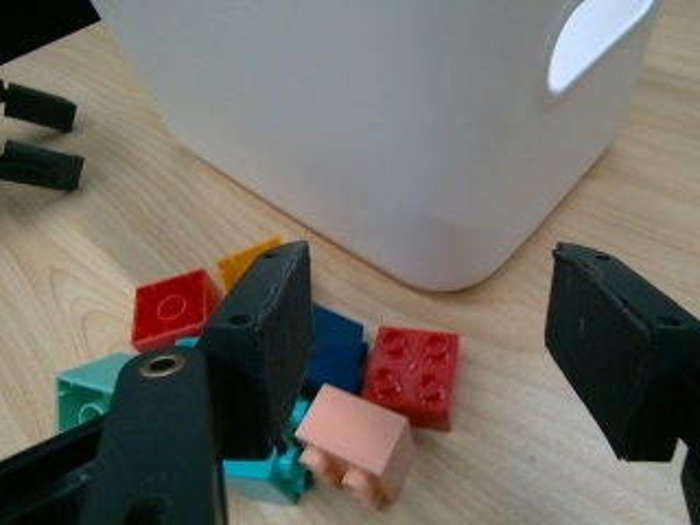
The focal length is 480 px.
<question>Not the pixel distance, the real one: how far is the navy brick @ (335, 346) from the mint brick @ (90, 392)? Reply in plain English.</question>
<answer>Straight-line distance, the navy brick @ (335, 346) to the mint brick @ (90, 392): 9.7 cm.</answer>
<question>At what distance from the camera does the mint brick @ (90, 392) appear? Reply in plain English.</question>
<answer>The distance between the lens and the mint brick @ (90, 392) is 19.2 cm.</answer>
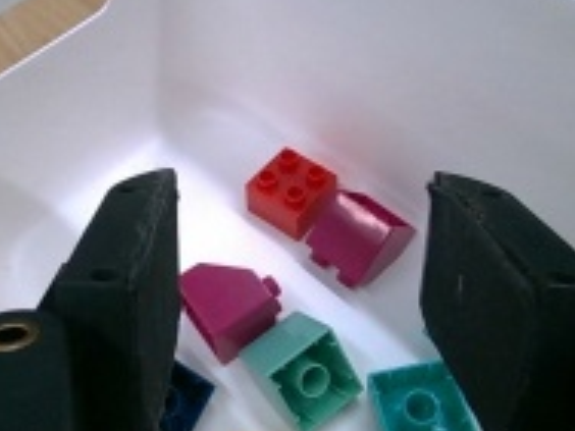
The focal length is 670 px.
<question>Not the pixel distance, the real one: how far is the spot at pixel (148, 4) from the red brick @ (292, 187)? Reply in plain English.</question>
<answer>Straight-line distance, the spot at pixel (148, 4) to the red brick @ (292, 187): 10.9 cm.</answer>
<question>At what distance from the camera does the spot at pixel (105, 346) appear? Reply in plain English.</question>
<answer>The distance between the lens and the spot at pixel (105, 346) is 7.5 cm.</answer>
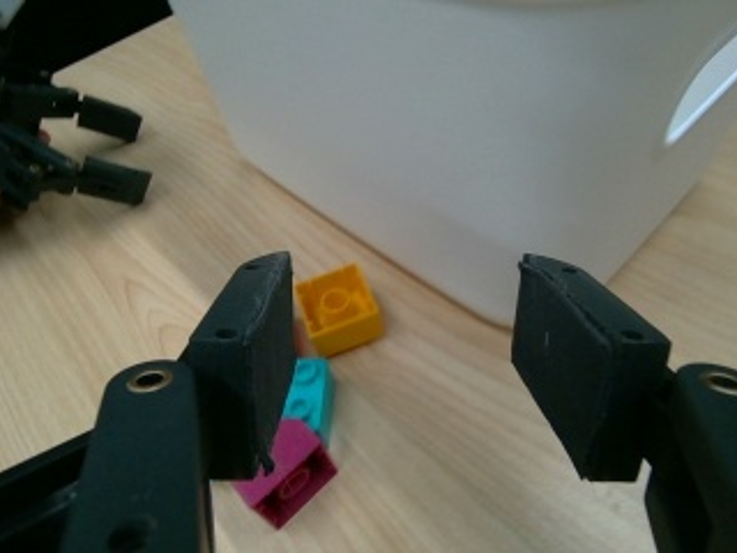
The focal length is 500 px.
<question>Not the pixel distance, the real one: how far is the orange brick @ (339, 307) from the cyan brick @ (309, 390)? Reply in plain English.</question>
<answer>Straight-line distance, the orange brick @ (339, 307) to the cyan brick @ (309, 390): 4.6 cm.</answer>
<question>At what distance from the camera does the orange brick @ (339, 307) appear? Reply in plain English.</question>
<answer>The distance between the lens and the orange brick @ (339, 307) is 23.1 cm.</answer>
